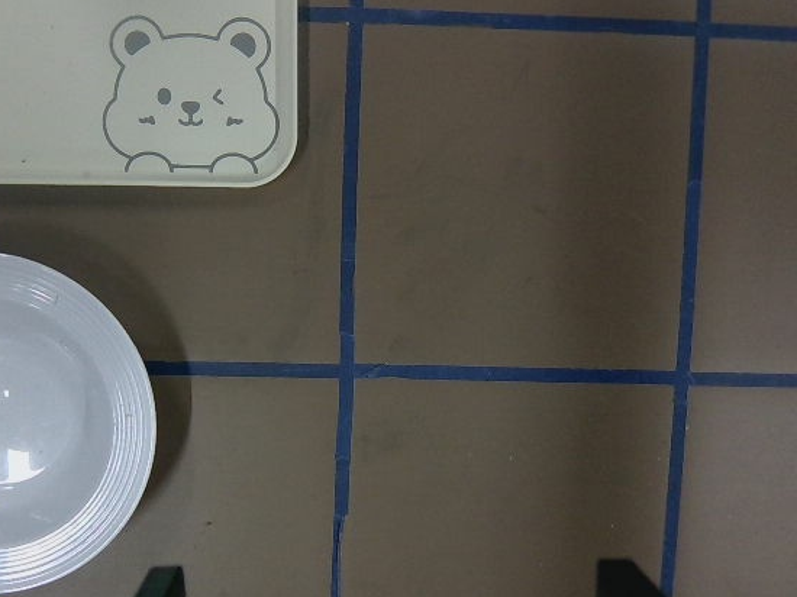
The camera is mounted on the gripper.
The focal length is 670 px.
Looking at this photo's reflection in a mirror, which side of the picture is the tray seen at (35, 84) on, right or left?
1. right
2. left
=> 1. right
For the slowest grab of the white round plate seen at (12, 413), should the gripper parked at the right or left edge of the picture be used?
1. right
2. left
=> 1. right
